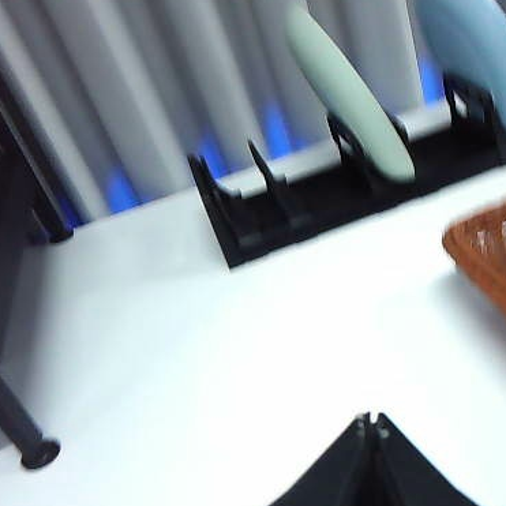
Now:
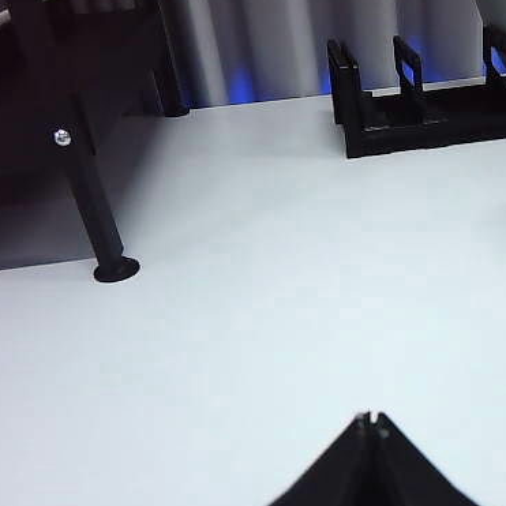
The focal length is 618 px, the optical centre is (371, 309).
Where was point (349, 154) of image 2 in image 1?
[230, 263]
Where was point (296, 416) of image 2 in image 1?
out of view
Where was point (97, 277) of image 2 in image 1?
[25, 465]
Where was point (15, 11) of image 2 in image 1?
out of view
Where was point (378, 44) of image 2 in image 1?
[238, 129]
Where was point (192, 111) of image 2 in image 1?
[76, 231]
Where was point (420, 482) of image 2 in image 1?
on the gripper
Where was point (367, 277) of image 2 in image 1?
[261, 411]
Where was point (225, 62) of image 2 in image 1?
[97, 175]
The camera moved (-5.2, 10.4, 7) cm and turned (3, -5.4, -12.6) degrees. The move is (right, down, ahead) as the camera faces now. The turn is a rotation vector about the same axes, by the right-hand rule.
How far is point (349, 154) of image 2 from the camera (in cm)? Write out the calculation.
Match in image 1: (230, 263)
Lens distortion: small
Without the rotation = (230, 263) rotated by (-3, 5.4, 12.6) degrees = (300, 273)
Shift in y = 273 - 154 = 119 px
Pixels from centre = 273 - 309 = -36 px
Depth = (focal length * move down - pixels from centre * move ahead) / shift = (618 * 10.4 - (-36) * 7) / 119 = (6427.2 - (-252)) / 119 = 6679.2 / 119 = 56.1 cm
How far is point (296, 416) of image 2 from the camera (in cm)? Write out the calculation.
Match in image 1: out of view, so can't triangulate
Depth ≈ 28.4 cm
